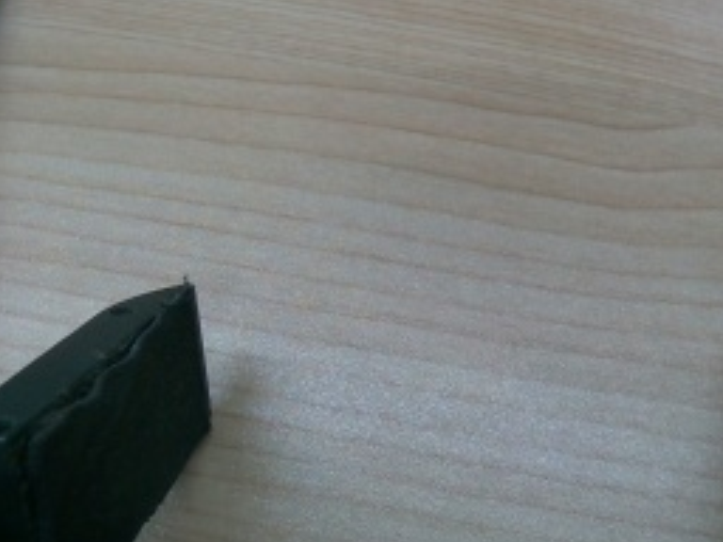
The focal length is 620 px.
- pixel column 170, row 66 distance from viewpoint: 13.7 cm
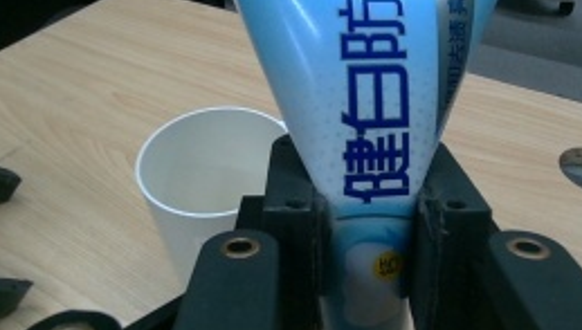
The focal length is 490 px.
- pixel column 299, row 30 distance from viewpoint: 7.6 cm
